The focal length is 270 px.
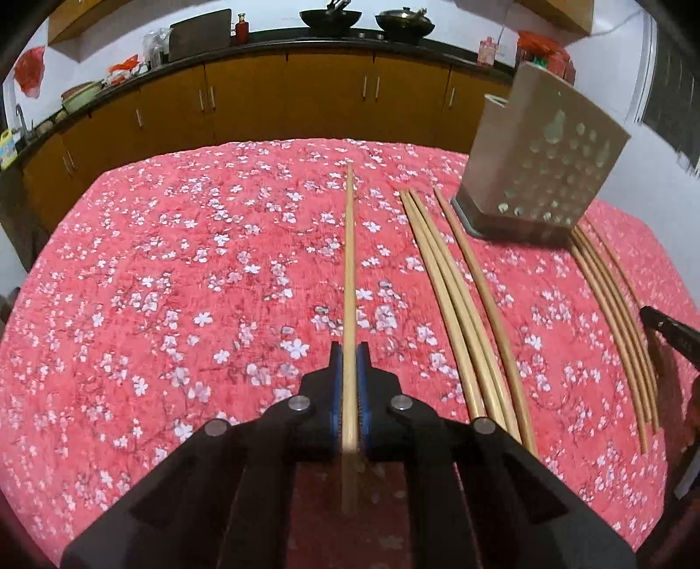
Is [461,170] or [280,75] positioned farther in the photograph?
[280,75]

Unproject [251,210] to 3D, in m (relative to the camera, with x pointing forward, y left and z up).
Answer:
(0.197, 0.077, 0.059)

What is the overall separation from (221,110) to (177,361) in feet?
4.28

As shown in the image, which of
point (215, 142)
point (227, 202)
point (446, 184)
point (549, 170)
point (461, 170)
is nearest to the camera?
point (549, 170)

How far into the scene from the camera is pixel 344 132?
116.8 centimetres

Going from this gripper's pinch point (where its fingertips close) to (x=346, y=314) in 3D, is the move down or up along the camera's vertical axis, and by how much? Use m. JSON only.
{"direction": "up", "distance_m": 0.020}

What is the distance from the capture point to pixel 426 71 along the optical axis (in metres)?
0.92

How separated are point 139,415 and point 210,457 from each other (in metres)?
0.09

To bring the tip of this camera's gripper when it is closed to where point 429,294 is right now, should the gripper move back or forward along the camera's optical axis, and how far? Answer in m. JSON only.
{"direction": "forward", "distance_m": 0.029}

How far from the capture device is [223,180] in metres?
0.22

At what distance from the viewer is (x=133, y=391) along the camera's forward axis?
0.10m

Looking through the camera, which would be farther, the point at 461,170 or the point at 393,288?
the point at 461,170

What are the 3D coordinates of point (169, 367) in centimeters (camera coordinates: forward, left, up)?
(11.5, 9.6, -4.3)

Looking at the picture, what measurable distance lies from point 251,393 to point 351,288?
0.08 meters

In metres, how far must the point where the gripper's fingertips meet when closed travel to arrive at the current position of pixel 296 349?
0.03

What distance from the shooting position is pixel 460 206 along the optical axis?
21.3 cm

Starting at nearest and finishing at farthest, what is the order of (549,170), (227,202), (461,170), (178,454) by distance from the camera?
(178,454) < (549,170) < (227,202) < (461,170)

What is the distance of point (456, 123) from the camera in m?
1.15

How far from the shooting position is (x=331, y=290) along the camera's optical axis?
155mm

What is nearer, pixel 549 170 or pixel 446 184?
pixel 549 170

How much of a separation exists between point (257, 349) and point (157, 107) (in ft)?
4.75

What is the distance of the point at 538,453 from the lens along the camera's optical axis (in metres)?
0.10

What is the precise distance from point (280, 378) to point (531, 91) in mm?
214

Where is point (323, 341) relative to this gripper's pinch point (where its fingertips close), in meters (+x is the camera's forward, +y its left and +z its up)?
(0.004, 0.013, 0.006)

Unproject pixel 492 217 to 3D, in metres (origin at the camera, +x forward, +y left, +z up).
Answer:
(0.185, -0.113, 0.053)

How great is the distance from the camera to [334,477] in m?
0.09

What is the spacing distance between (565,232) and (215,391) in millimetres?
309
